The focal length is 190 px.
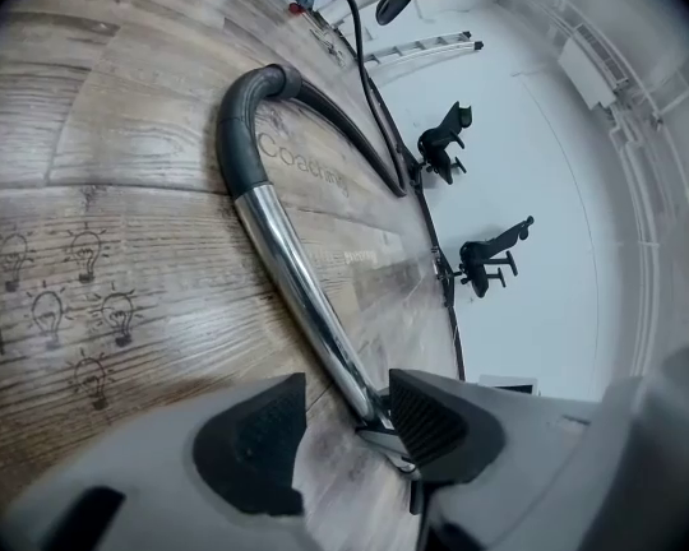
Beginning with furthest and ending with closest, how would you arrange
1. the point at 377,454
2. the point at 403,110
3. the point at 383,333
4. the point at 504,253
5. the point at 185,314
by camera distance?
the point at 403,110 > the point at 504,253 > the point at 383,333 > the point at 377,454 > the point at 185,314

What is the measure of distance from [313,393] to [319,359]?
3.4 centimetres

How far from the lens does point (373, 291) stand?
33.9cm

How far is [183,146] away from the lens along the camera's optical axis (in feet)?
0.342

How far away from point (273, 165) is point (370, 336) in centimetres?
26.9

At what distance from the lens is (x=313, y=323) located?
0.158m

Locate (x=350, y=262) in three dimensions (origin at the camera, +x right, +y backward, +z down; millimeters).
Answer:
(9, -291, -20)

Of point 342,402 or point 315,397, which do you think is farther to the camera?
point 342,402

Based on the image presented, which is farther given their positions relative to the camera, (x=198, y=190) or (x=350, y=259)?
(x=350, y=259)

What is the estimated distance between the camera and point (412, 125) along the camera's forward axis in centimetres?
223.5

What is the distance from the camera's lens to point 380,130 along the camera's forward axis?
3.631 ft

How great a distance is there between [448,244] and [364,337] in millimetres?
2439

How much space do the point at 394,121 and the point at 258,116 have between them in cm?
308.0

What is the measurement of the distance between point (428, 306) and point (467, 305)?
187.0cm

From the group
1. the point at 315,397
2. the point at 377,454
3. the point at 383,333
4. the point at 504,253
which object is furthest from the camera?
the point at 504,253

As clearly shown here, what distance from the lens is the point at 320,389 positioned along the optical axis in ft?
0.569

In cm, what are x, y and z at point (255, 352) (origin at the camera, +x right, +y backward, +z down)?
(-6.5, -12.8, 5.7)

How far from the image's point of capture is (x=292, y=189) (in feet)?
0.691

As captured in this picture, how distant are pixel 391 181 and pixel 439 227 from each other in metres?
1.924

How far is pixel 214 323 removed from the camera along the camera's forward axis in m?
0.108

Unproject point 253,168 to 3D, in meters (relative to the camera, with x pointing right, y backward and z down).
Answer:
(-0.073, -0.136, -0.086)

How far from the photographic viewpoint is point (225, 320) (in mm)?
115
